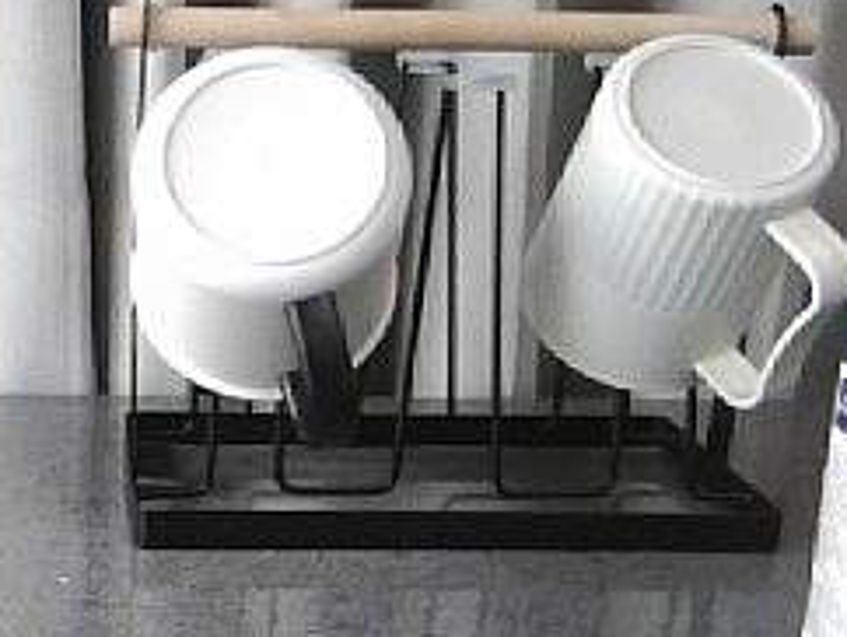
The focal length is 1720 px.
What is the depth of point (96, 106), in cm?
76.5
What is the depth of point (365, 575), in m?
0.570
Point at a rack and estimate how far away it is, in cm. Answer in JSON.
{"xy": [565, 467], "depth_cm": 67.0}
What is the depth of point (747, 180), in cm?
53.3
